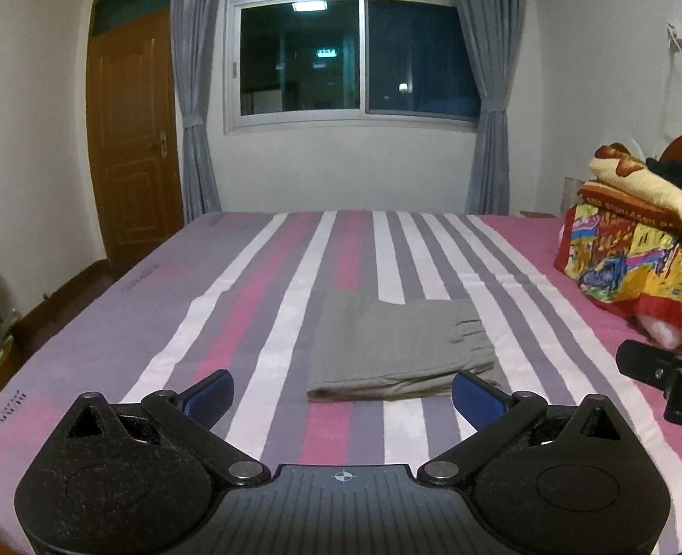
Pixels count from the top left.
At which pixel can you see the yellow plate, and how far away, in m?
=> This photo doesn't show any yellow plate.
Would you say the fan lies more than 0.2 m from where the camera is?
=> There isn't a fan in this view.
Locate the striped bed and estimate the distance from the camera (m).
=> (264, 306), 0.7 m
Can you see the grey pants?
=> Yes
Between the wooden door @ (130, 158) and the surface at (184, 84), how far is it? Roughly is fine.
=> 0.7 m
